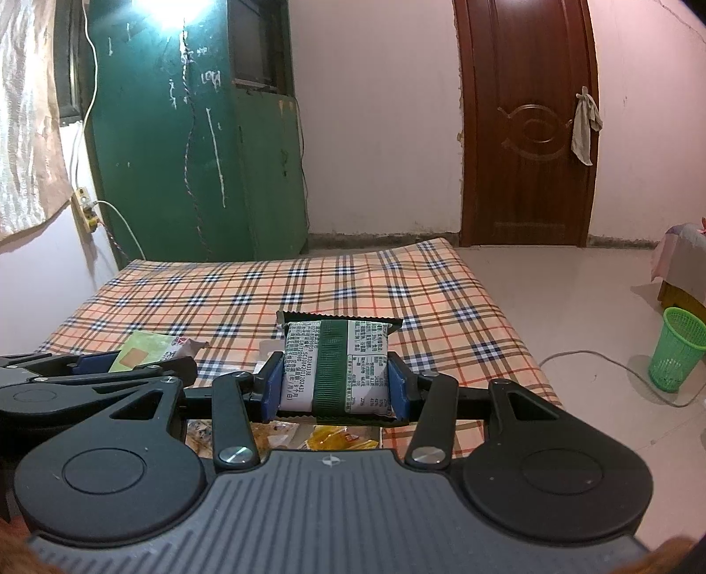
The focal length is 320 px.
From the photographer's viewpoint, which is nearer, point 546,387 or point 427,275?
point 546,387

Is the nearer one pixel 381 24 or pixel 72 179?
pixel 72 179

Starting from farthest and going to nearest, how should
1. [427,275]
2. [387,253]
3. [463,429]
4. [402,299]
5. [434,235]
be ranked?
[434,235] > [387,253] > [427,275] > [402,299] > [463,429]

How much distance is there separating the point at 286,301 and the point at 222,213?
19.03 inches

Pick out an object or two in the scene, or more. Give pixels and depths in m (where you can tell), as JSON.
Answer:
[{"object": "green plastic basket", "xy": [677, 353]}, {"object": "green cabinet", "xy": [185, 146], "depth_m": 0.844}, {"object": "brown door", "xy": [525, 124], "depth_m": 1.404}, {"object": "plaid table", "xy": [397, 283], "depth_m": 0.618}]

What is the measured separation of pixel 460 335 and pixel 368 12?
1.599m

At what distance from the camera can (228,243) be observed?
97.2cm

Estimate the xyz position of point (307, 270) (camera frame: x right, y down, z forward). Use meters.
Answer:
(-0.056, -0.017, 0.695)

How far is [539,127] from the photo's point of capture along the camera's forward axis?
1399mm

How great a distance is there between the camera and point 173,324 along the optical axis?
0.536m

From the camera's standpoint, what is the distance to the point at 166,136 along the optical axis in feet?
2.734

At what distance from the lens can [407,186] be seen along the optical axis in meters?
1.660

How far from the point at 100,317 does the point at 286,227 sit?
2.898 feet

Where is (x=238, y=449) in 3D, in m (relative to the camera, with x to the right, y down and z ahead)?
(-0.019, 0.034, 0.058)

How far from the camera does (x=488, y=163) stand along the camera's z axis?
154.1 cm

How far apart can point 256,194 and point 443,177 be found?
3.515ft

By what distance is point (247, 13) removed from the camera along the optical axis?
81.9cm

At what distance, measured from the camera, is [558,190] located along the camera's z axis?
1.542 m
